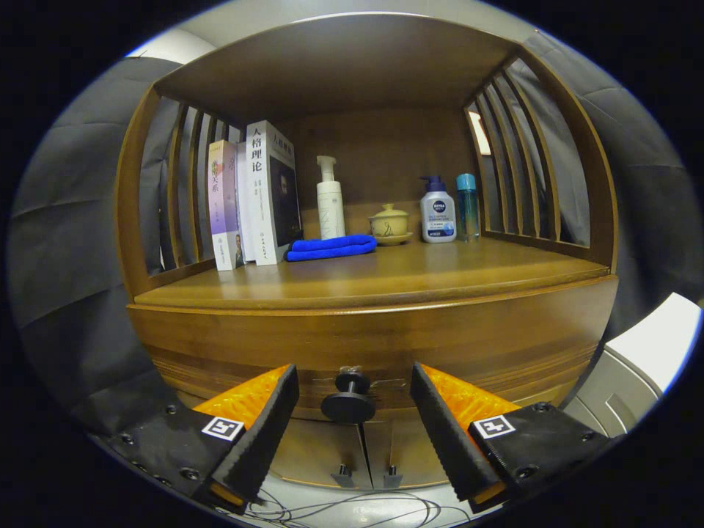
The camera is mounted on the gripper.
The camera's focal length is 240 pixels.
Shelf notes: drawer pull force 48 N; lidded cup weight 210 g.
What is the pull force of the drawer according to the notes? 48 N
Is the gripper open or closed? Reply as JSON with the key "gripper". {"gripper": "open"}
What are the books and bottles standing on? A wooden cabinet shelf
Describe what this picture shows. A two-jawed gripper faces a wooden cabinet with a drawer, and on its open shelf are books, a folded blue cloth, a lidded cup and several bottles.
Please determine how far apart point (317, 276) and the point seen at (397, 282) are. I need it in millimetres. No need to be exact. 86
